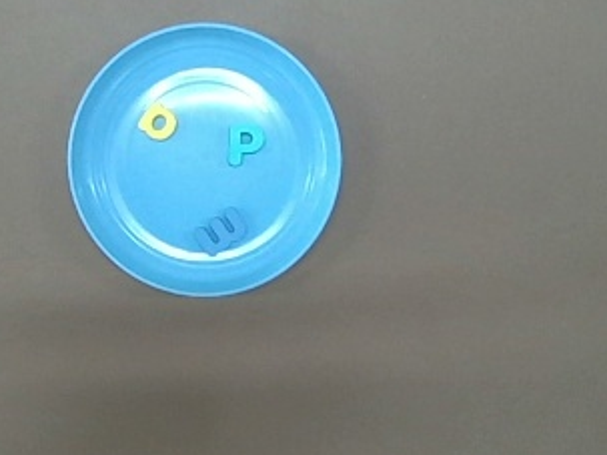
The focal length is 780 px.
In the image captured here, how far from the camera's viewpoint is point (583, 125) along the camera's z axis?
0.610 meters

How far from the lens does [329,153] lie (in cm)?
56.7

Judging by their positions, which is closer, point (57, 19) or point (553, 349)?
point (57, 19)

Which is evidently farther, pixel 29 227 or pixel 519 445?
pixel 519 445

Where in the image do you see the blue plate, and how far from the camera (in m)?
[291,211], 0.579 m

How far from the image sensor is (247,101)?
0.569 meters

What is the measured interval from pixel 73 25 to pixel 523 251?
38.2cm

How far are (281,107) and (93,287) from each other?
19.7cm

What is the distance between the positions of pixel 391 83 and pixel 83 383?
0.328 m

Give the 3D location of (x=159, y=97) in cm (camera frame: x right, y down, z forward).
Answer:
(-10.6, -9.6, 56.1)

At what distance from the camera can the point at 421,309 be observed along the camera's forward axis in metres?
0.613

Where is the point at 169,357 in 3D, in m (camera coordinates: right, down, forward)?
(-0.104, 0.100, 0.594)

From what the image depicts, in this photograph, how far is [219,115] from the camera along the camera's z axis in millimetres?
568

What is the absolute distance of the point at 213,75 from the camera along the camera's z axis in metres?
0.563

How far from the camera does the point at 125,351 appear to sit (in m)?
0.589

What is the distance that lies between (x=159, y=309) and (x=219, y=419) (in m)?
0.099

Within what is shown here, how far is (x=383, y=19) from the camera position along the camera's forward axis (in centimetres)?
58.1
